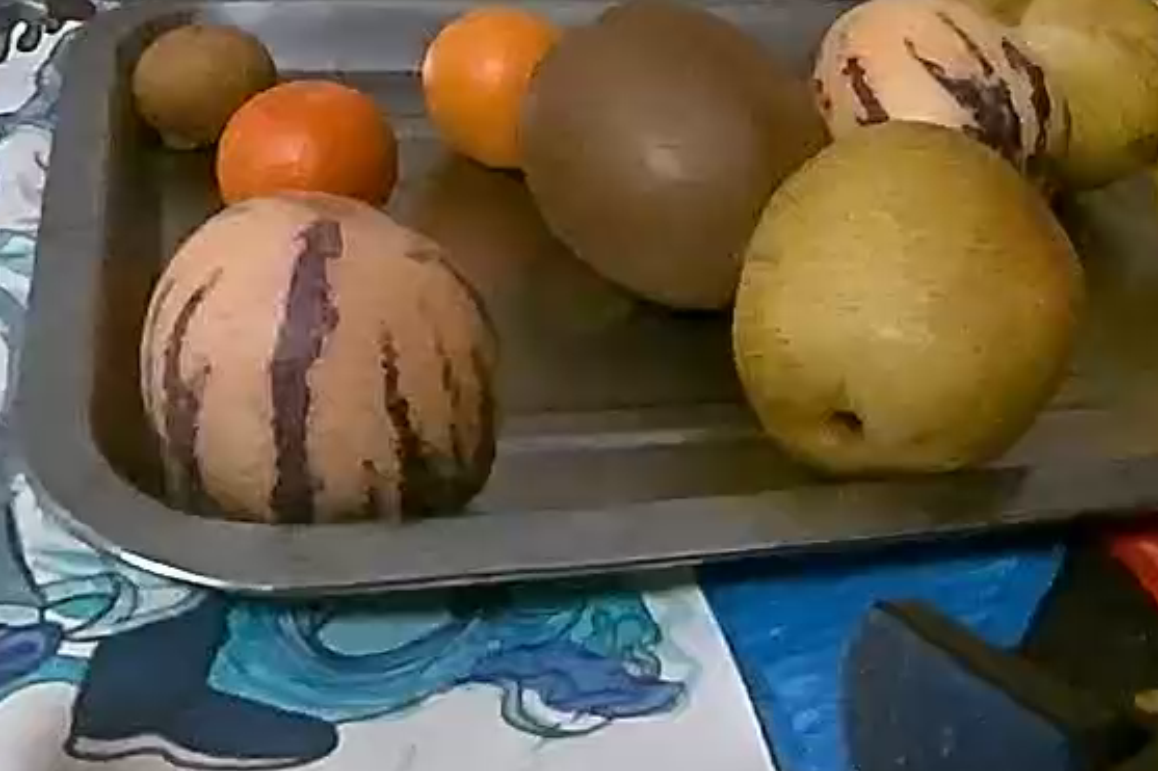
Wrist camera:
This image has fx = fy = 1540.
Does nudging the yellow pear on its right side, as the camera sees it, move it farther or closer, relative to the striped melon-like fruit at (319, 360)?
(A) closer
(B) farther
(A)
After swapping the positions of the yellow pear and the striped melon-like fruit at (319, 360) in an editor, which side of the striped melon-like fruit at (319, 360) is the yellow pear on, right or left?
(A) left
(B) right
(A)
